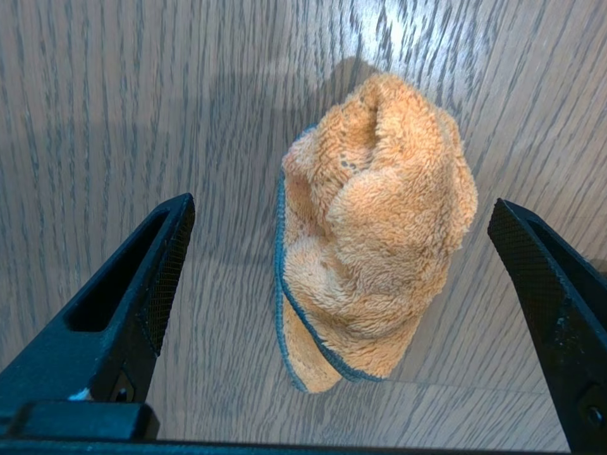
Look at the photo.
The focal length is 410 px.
Comparing the spot at (370,32) and the spot at (449,282), the more distant object is the spot at (449,282).
The spot at (439,131) lies at roughly 14.6 centimeters from the camera.
The distance from the spot at (284,315) to the spot at (439,131) is 11.8 centimeters.
The distance from the camera to the spot at (606,166) is 19.8 centimeters.
The Euclidean distance from the spot at (370,32) to the spot at (449,282) measures 14.3 centimeters.
The spot at (284,315) appears at a camera distance of 21.0 centimeters.
The depth of the spot at (353,223) is 15.3 centimeters.
